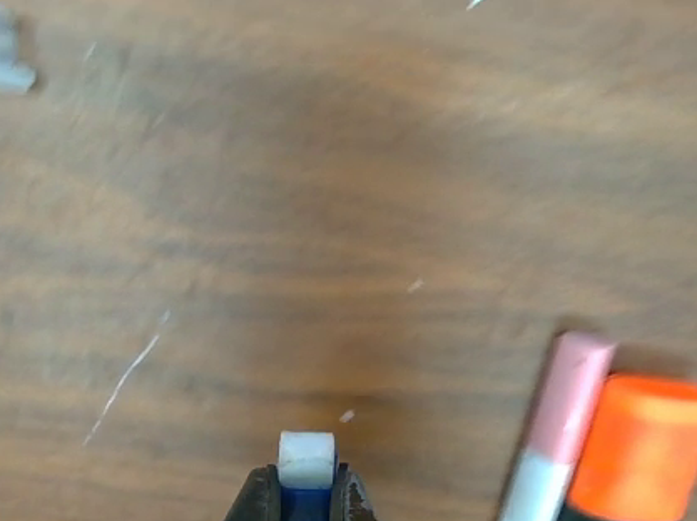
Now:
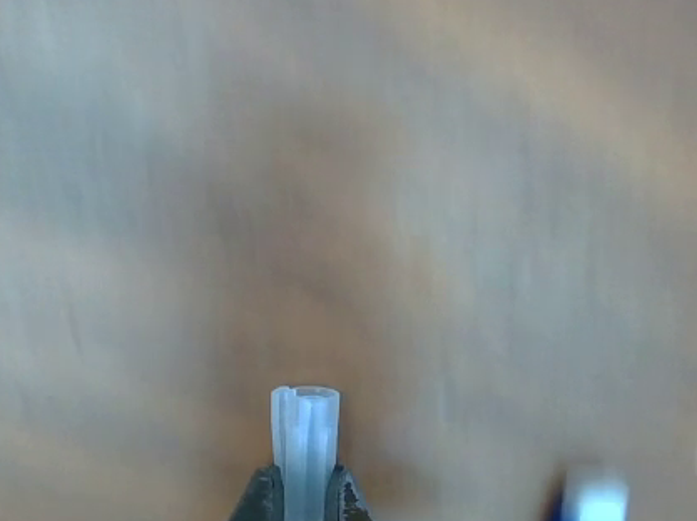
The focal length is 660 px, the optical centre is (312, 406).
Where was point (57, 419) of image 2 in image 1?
out of view
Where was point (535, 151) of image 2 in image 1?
[139, 80]
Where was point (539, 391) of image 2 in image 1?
[242, 288]
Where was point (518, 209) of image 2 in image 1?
[149, 136]
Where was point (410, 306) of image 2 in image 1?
[102, 251]
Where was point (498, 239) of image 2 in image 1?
[145, 168]
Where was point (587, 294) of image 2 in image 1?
[243, 188]
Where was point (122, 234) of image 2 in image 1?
out of view
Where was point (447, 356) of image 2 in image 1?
[151, 283]
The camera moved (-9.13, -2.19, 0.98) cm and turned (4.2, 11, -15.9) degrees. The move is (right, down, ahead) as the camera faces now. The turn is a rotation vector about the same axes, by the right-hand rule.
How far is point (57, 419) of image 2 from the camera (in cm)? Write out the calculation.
Same point in image 1: out of view, so can't triangulate
Depth by eye ≈ 14.8 cm
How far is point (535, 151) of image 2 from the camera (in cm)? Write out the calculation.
Same point in image 1: (139, 80)
Lens distortion: small
Corrected for the turn = (139, 80) rotated by (-4.2, -11, 15.9) degrees = (100, 69)
Parallax in x = 100 - 535 = -435 px
Pixels from centre = 100 - 312 = -212 px
Depth = (focal length × move right - pixels from centre × move ahead) / parallax = (660 × (-9.13) - (-212) × 0.98) / (-435) = (-6025.8 - (-207.76)) / (-435) = -5818.04 / (-435) = 13.4 cm
